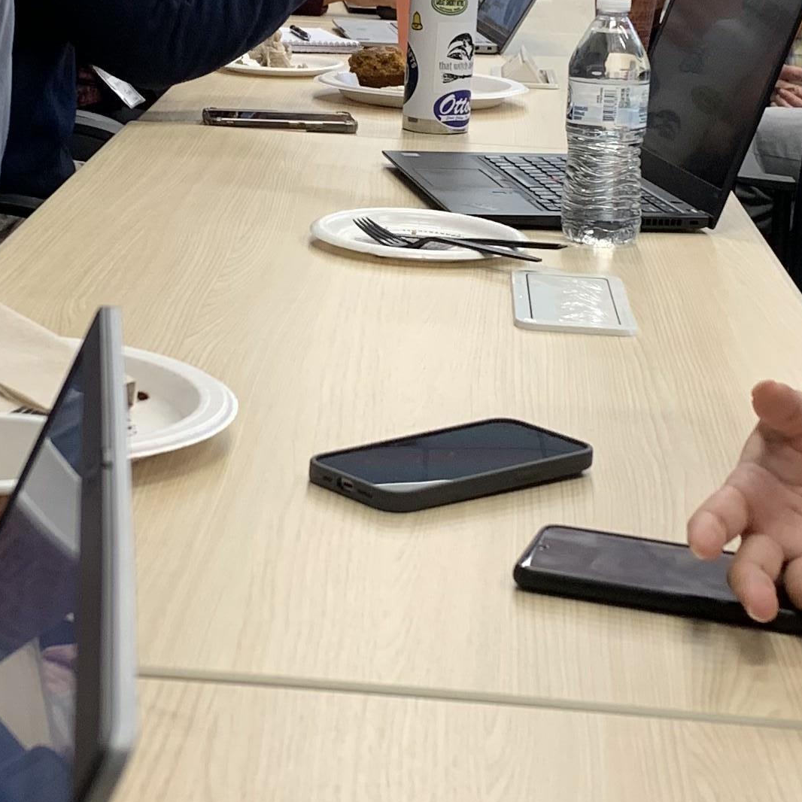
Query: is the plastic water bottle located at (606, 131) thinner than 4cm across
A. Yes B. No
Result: B
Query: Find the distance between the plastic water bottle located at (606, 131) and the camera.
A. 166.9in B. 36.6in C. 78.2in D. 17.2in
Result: C
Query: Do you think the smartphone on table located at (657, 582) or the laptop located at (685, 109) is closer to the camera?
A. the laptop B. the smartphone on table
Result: B
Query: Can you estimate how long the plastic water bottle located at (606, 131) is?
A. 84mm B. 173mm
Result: B
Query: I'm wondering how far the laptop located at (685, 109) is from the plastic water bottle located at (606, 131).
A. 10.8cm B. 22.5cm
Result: B
